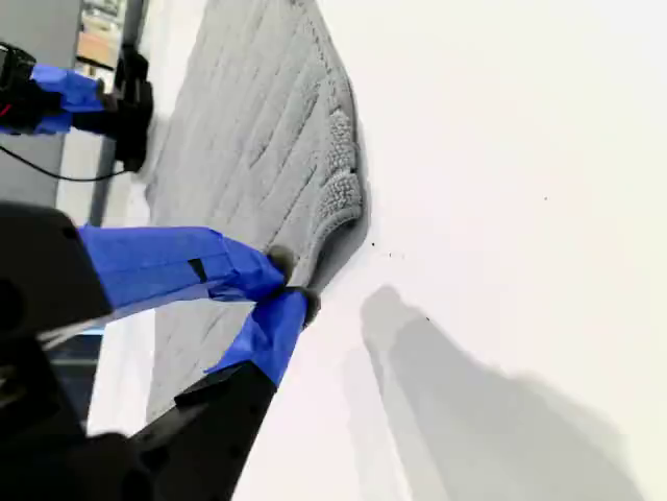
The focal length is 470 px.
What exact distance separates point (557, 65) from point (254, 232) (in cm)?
17.1

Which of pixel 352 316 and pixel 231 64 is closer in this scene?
pixel 352 316

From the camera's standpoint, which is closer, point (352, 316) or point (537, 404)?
point (537, 404)

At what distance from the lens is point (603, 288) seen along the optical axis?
3.77 inches

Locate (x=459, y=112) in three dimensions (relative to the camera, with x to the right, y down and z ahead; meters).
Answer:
(0.035, -0.040, 0.137)

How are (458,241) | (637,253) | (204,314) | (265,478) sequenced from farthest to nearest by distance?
(204,314) > (265,478) > (458,241) > (637,253)

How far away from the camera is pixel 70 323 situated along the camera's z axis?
65mm

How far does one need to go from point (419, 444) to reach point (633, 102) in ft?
0.33

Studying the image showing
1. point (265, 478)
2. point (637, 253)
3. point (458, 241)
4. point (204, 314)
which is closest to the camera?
point (637, 253)

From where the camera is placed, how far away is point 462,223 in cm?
13.0

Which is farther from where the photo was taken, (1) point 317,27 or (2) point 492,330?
(1) point 317,27

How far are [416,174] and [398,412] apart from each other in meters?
0.07

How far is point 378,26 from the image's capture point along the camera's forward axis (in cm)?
17.8

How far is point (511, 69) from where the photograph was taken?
0.12m

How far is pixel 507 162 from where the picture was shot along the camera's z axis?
0.394ft

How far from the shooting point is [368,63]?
0.592 feet

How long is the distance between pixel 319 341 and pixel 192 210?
0.774ft

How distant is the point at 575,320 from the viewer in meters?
0.10

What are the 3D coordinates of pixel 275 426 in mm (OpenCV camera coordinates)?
(-27, 77, 207)

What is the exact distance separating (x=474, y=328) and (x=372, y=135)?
0.272ft

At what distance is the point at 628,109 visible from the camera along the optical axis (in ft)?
0.32

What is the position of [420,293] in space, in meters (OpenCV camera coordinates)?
(0.025, 0.013, 0.141)
